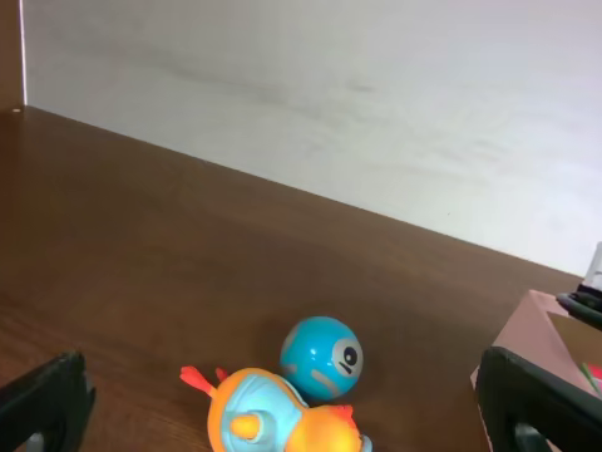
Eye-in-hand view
<question>As the gripper's camera sees it, which way, up or down, to aim at the orange-and-blue duck toy?</question>
<answer>down</answer>
<question>Distance the end effector must still advance to draw even with the orange-and-blue duck toy?</question>
<answer>0.081 m</answer>
<question>Based on this wrist cam shot, is the blue ball left of where the TCP is now?</question>
<answer>no</answer>
<question>What left-right shift would put the TCP in line with the orange-and-blue duck toy?</question>
<answer>left: 0.013 m</answer>
